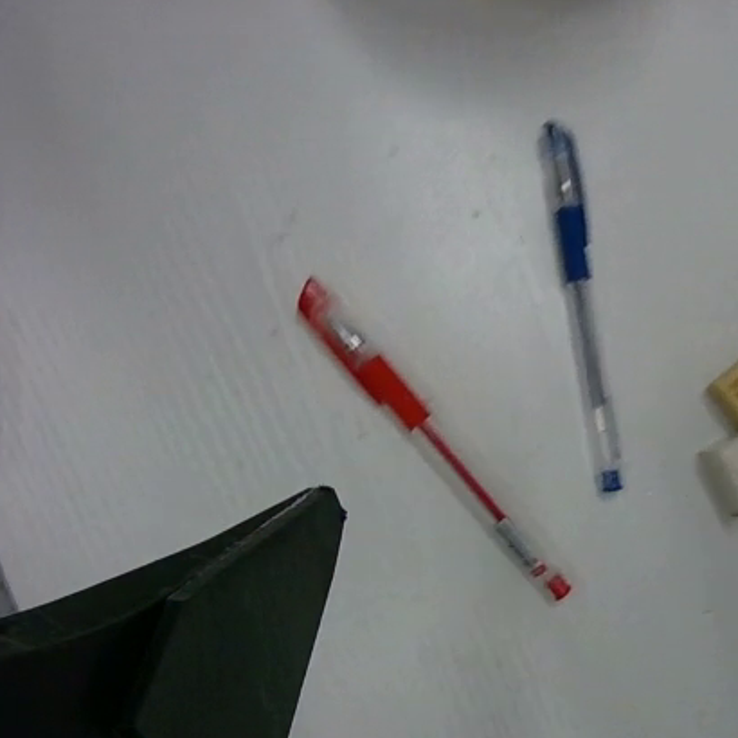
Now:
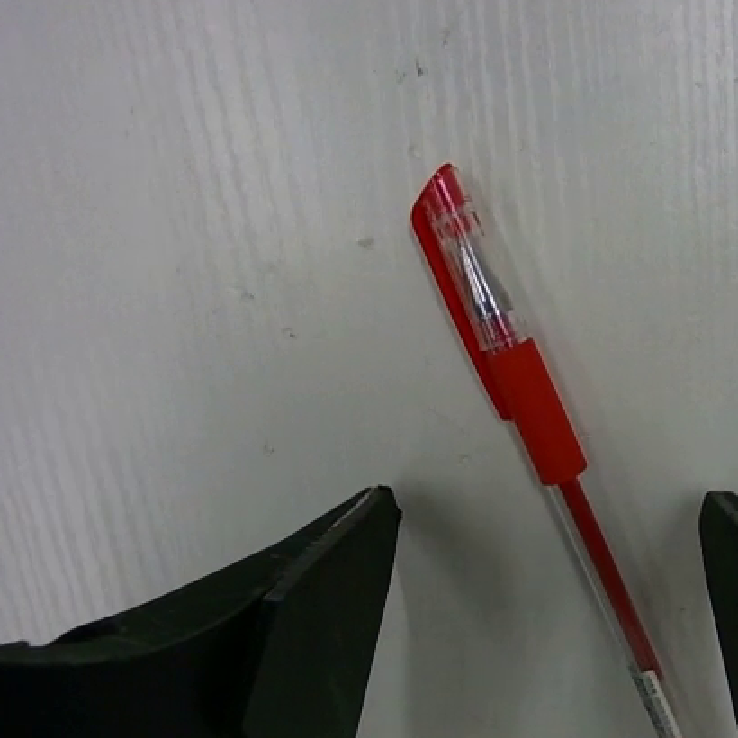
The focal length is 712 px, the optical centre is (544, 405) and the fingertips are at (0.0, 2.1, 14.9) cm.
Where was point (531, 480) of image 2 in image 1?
[402, 434]
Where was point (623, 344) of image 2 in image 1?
[430, 346]
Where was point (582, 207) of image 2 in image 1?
[388, 282]
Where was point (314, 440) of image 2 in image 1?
[267, 451]
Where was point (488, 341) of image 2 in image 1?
[356, 363]
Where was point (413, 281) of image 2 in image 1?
[305, 344]
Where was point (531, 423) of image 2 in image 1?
[392, 400]
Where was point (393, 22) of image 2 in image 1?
[261, 216]
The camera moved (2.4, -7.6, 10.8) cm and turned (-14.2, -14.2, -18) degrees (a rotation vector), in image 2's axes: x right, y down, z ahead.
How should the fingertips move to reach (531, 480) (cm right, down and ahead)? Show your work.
Same point in image 1: (402, 434)
Lens distortion: small
Corrected for the turn = (402, 434) rotated by (14.2, 14.2, 18) degrees = (603, 240)
Parallax in y = 240 - 480 = -240 px
Pixels from centre = 240 - 405 = -165 px
Depth = (focal length · move down - pixels from centre · move ahead) / parallax = (712 · (-7.6) - (-165) · 10.8) / (-240) = (-5411.2 - (-1782)) / (-240) = -3629.2 / (-240) = 15.1 cm
Right of the camera = (x - centre x) · depth / focal length = (531 - 544) · 15.1 / 712 = -0.3 cm
Down from the camera = (y - centre y) · depth / focal length = (480 - 405) · 15.1 / 712 = 1.6 cm
Offset = (right, down, depth) - fingertips = (-0.3, 1.6, 15.1) - (0.0, 2.1, 14.9) = (-0.3, -0.5, 0.2) cm
Would closing now pinch that exact spot? yes
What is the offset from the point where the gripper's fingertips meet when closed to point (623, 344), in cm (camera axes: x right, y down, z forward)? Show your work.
Same point in image 1: (430, 346)
Lens distortion: small
Corrected for the turn = (430, 346) rotated by (14.2, 14.2, 18) degrees = (658, 157)
Parallax in y = 157 - 344 = -187 px
Pixels from centre = 157 - 405 = -248 px
Depth = (focal length · move down - pixels from centre · move ahead) / parallax = (712 · (-7.6) - (-248) · 10.8) / (-187) = (-5411.2 - (-2678.4)) / (-187) = -2732.8 / (-187) = 14.6 cm
Right of the camera = (x - centre x) · depth / focal length = (623 - 544) · 14.6 / 712 = 1.6 cm
Down from the camera = (y - centre y) · depth / focal length = (344 - 405) · 14.6 / 712 = -1.3 cm
Offset = (right, down, depth) - fingertips = (1.6, -1.3, 14.6) - (0.0, 2.1, 14.9) = (1.6, -3.4, -0.3) cm
Would closing now pinch that exact spot? no
